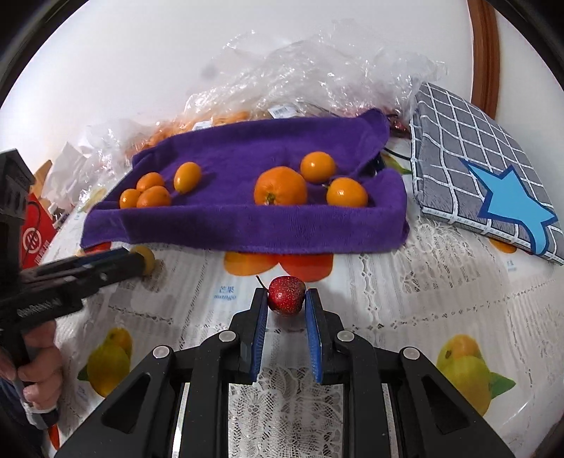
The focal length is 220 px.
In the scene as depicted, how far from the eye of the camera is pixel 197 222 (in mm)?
160

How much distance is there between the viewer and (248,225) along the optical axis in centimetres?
15.2

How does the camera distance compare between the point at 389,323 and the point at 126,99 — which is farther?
the point at 126,99

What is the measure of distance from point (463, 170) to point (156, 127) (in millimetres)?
553

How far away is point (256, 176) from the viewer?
23.4 cm

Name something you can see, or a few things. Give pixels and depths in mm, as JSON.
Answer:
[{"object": "red fruit", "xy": [286, 294], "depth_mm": 111}, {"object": "purple towel", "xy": [247, 218], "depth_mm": 150}]

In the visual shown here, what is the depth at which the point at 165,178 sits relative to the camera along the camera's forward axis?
0.900ft

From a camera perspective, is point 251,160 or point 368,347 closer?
point 368,347

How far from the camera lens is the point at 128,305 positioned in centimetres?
14.4

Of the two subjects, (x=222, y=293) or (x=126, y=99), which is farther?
(x=126, y=99)

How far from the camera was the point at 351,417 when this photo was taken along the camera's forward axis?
0.041 metres

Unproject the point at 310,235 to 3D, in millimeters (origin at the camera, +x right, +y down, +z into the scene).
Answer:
(16, -3, 146)

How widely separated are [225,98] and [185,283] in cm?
37.5

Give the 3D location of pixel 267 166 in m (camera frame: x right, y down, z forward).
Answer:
(-0.022, -0.087, 0.247)

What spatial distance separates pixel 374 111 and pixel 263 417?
34.6 centimetres

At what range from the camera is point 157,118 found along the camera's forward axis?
424 mm

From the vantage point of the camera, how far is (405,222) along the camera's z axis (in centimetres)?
16.1

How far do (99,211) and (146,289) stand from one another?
0.128 meters
